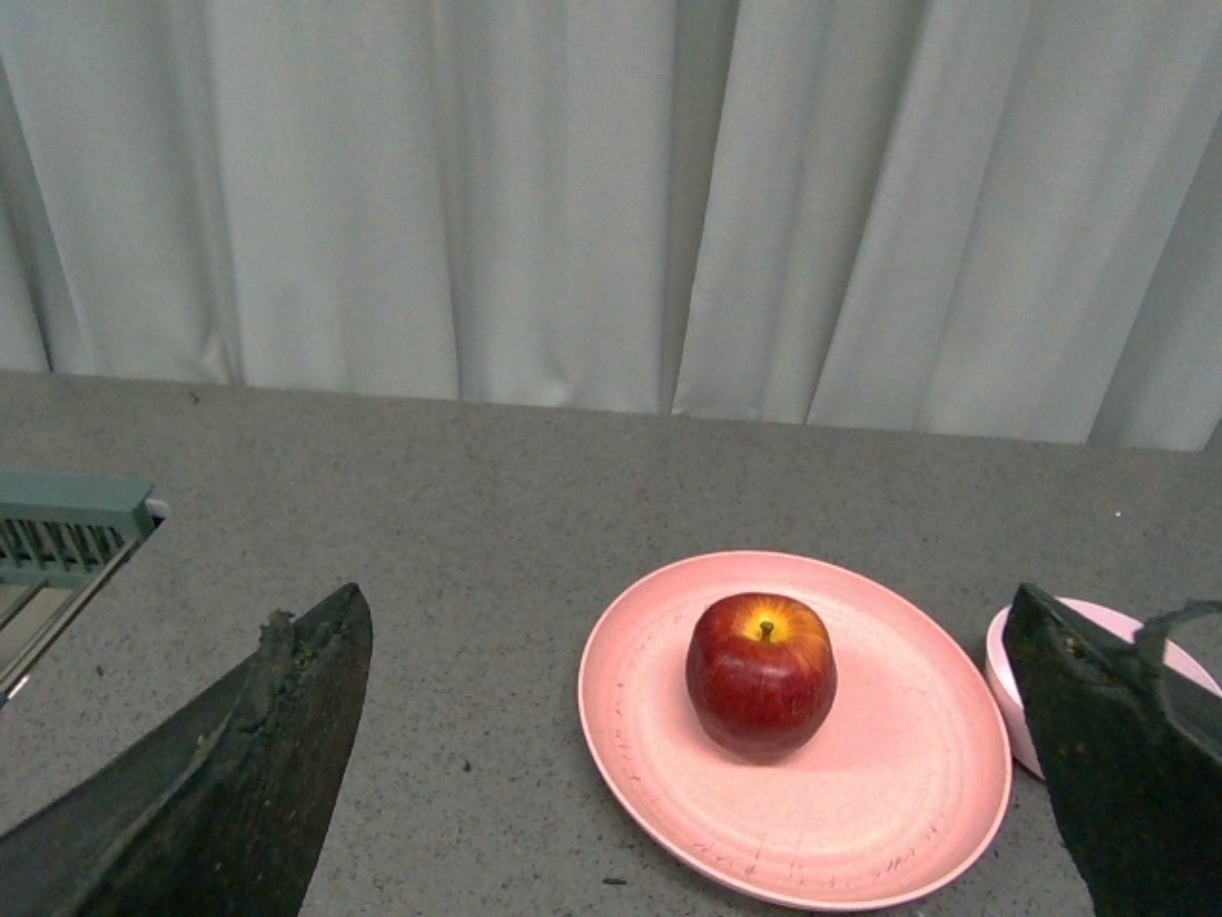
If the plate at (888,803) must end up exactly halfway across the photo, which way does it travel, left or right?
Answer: Left.
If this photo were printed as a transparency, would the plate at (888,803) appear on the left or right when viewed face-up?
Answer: Right.
